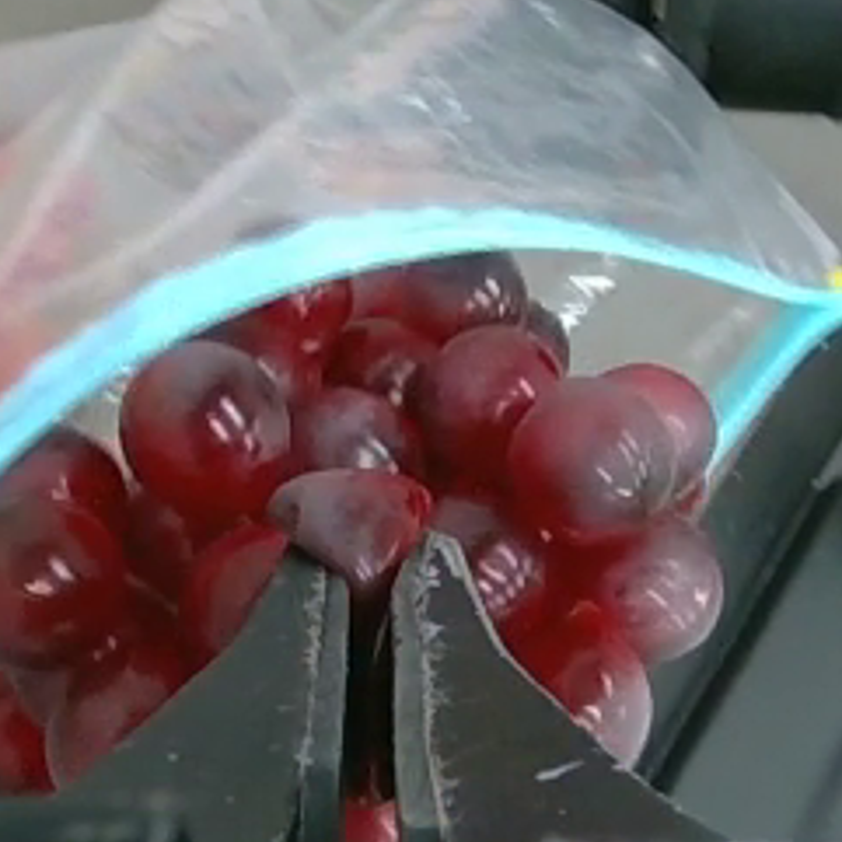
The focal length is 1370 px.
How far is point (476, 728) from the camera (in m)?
0.092
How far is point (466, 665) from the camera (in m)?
0.104
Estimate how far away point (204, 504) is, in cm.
15.9
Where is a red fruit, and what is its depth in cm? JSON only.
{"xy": [200, 410], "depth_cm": 16.0}
